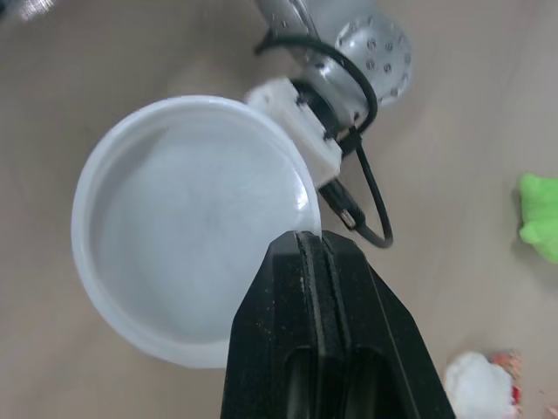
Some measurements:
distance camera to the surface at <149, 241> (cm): 10.4
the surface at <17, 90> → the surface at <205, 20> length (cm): 12.6
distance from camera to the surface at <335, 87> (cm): 19.9
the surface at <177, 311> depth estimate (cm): 10.1
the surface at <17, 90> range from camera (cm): 19.1
